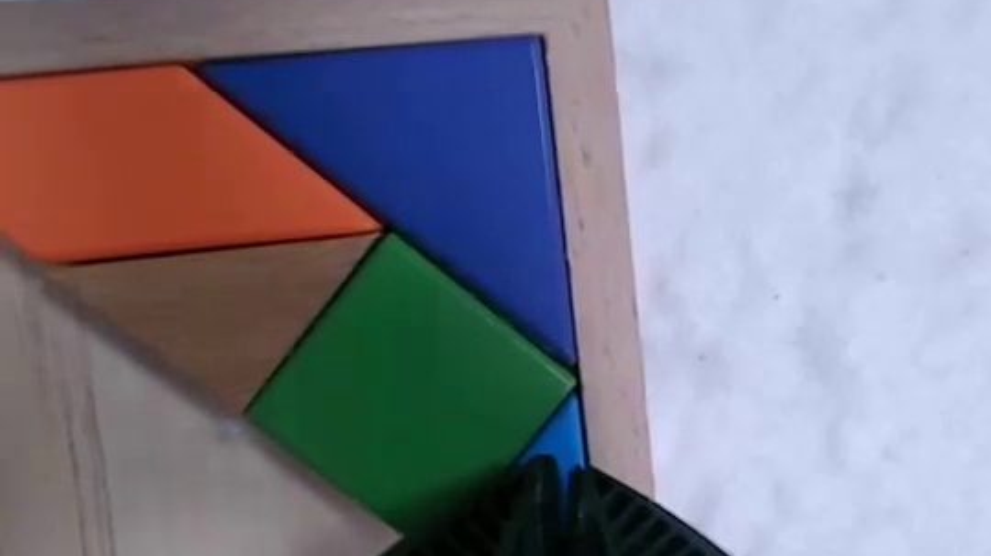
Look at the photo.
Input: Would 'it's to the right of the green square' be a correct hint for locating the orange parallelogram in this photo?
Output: no
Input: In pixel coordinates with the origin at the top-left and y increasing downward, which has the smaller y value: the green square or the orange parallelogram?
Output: the orange parallelogram
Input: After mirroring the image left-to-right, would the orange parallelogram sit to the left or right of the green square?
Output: right
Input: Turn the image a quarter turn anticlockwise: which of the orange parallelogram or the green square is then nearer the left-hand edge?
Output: the orange parallelogram
